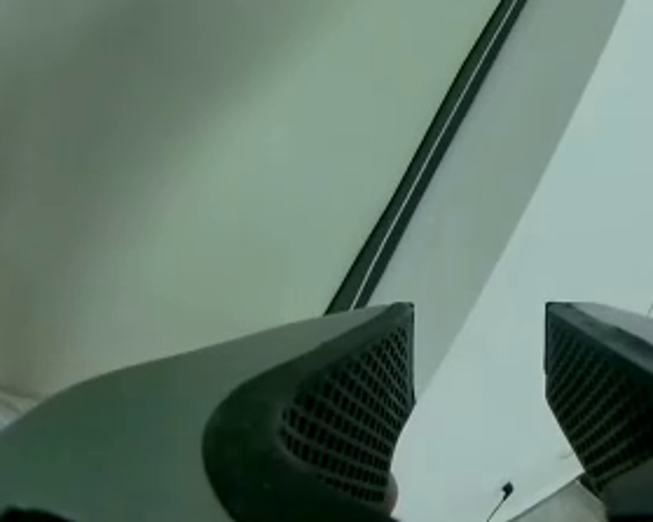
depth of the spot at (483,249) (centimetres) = 48.4
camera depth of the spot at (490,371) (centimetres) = 59.0
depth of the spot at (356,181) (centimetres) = 63.6
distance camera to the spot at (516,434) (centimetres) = 80.0
